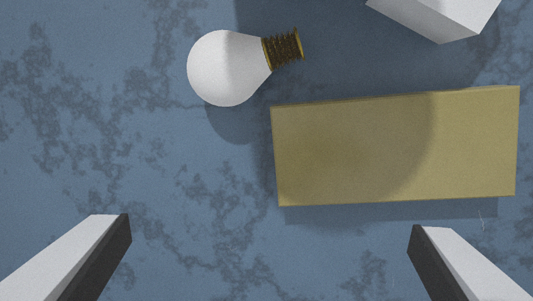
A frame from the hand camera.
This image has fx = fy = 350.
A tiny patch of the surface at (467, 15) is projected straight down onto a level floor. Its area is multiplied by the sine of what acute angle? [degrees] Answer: 90°.
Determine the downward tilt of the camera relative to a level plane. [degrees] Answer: 76°.
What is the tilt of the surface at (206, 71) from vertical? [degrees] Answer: 76°.
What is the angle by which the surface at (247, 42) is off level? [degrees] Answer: 47°.
